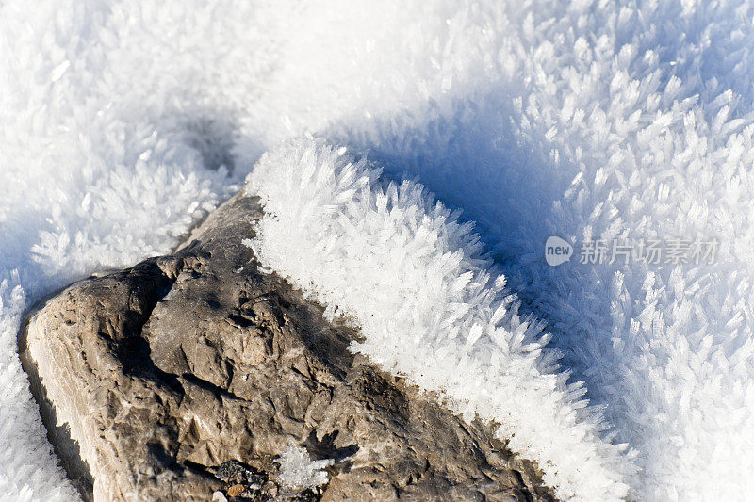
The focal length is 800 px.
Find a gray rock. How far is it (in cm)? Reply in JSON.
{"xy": [238, 388], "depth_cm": 34.1}
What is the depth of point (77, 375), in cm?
34.5
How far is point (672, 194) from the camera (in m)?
0.411
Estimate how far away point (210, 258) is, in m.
0.379
